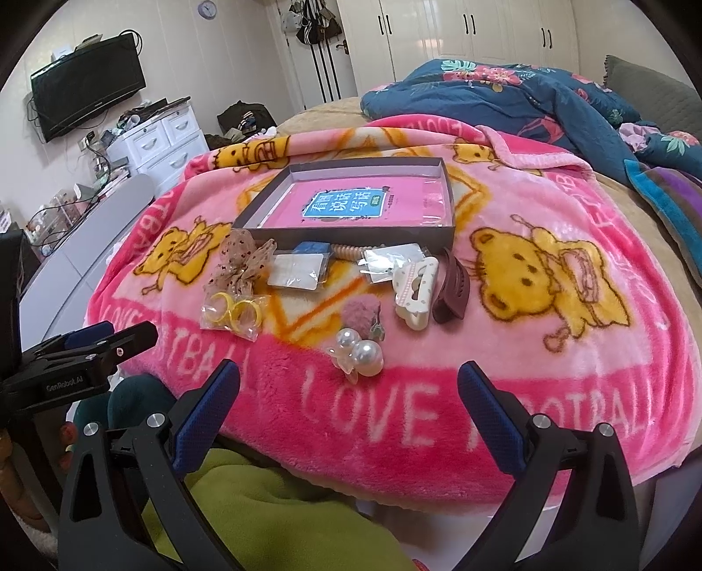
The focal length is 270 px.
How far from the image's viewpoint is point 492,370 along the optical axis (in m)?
0.194

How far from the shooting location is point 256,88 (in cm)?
214.0

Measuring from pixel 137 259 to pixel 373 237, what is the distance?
494mm

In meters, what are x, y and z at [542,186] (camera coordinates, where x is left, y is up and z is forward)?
(-0.337, 0.178, 0.357)

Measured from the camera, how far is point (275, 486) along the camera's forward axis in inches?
8.11

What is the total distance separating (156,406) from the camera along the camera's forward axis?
23.0 centimetres

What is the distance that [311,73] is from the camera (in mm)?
2520

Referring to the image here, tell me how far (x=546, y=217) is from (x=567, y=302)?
0.171 metres

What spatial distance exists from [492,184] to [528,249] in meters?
0.174

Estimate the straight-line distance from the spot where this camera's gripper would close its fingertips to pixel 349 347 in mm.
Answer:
85

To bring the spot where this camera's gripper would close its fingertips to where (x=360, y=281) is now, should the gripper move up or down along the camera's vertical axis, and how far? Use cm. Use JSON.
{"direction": "up", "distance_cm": 4.5}

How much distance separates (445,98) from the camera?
0.525 metres

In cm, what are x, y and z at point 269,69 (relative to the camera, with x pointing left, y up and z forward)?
(92.5, 253.7, 224.7)

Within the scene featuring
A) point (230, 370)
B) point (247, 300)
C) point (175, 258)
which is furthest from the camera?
point (175, 258)

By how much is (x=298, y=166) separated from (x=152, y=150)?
3.994ft

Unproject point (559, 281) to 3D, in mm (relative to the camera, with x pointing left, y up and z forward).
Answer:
(-235, 8, 234)

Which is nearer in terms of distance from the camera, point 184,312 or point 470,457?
point 470,457

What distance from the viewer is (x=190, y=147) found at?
4.173 ft

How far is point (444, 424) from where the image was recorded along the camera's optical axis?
17.7 cm

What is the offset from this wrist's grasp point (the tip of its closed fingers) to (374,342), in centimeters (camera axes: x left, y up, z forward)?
(-1.9, -0.6, 8.1)

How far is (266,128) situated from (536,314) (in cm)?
238.3

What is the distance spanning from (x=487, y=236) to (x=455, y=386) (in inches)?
8.40

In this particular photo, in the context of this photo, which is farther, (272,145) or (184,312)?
(272,145)

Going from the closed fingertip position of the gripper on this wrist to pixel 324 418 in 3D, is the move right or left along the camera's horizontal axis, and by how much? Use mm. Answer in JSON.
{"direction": "left", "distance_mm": 22}

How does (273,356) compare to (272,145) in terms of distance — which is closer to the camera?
(273,356)

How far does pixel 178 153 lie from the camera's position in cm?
120.4

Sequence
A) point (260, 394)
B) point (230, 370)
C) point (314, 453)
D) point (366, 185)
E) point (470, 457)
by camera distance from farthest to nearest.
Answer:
point (366, 185), point (260, 394), point (314, 453), point (470, 457), point (230, 370)
